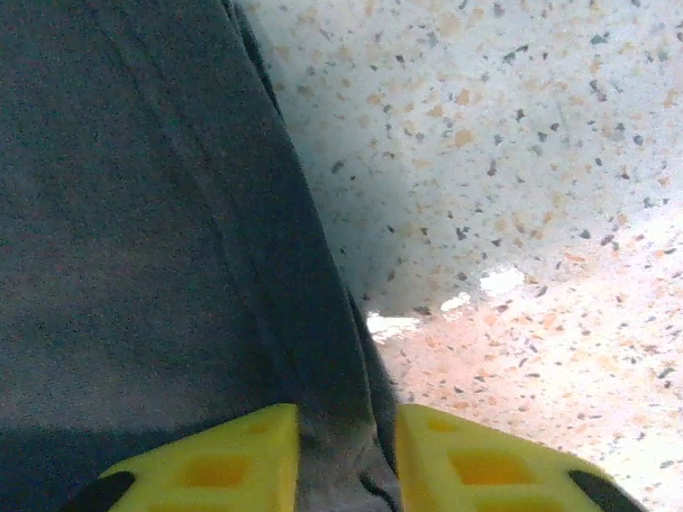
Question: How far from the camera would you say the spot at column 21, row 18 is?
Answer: 3.5 inches

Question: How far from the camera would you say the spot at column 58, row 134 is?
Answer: 3.8 inches

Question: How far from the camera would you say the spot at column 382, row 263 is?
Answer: 4.4 inches

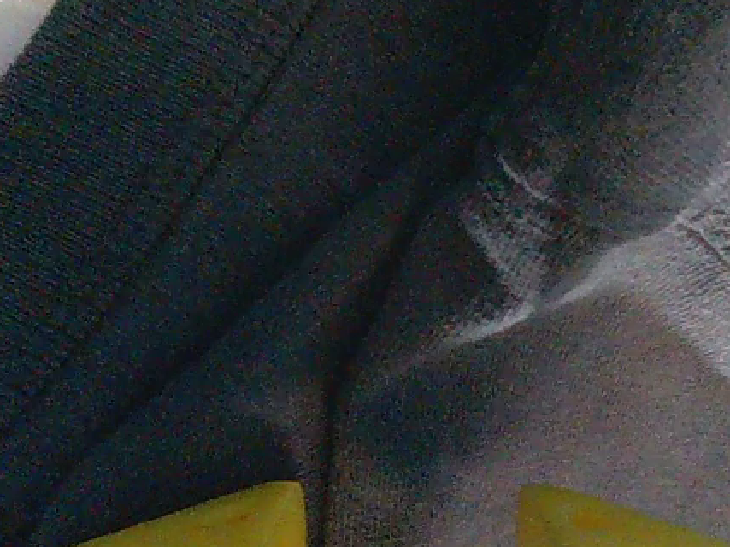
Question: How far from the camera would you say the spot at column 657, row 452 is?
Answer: 4.5 inches

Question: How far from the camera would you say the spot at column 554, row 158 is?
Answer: 3.5 inches

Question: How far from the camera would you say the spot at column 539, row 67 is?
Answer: 3.6 inches

